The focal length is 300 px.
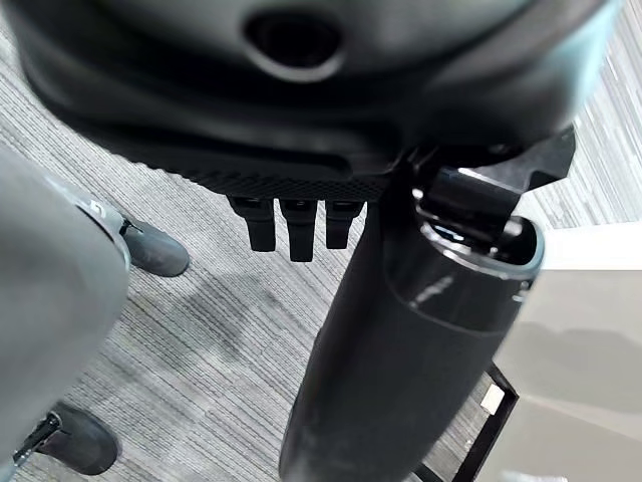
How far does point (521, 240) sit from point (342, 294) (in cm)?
4.2

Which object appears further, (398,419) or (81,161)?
(81,161)

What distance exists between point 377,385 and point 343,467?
0.032 meters

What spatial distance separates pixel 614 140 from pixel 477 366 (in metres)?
1.417

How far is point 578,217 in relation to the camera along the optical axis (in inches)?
38.68

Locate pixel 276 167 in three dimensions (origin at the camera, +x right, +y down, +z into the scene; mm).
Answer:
(-12, -17, 60)

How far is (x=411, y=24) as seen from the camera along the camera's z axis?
0.129 ft

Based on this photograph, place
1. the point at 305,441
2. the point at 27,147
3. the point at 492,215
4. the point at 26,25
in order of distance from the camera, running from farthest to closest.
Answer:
the point at 27,147 > the point at 305,441 > the point at 492,215 > the point at 26,25

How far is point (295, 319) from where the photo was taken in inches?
24.19

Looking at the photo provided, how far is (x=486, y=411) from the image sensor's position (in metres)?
0.808

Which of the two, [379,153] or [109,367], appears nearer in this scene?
[379,153]

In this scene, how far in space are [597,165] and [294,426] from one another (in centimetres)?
131.7

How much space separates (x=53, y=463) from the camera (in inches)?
18.12

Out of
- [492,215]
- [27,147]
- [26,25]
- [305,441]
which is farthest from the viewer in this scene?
[27,147]

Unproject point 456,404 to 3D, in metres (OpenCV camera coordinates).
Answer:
(0.030, 0.037, 0.075)

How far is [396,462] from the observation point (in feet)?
0.260

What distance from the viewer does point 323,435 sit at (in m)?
0.083

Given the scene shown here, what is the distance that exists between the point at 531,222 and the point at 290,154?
52mm

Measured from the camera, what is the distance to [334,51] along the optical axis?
0.138 feet

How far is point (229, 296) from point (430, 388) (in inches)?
21.25

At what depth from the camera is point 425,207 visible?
0.062m

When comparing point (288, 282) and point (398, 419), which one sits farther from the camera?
point (288, 282)

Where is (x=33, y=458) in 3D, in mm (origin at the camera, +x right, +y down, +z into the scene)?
(-458, 312, 448)
